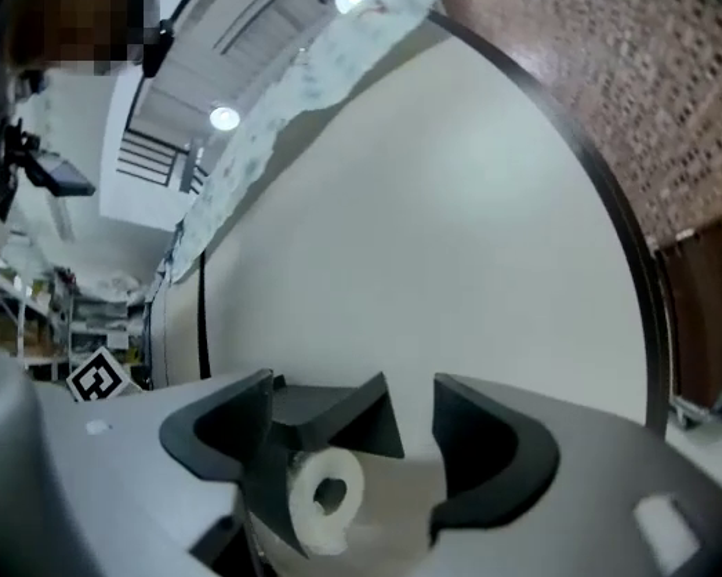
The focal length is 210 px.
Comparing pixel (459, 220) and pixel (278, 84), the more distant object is pixel (278, 84).
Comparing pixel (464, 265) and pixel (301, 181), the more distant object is pixel (301, 181).
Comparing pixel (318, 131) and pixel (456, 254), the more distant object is pixel (318, 131).
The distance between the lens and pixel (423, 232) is 17.7 centimetres.
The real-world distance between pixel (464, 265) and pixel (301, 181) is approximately 27.0 centimetres.
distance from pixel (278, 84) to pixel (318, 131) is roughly 37.1 centimetres
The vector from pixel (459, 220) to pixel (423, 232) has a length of 3.3 centimetres.
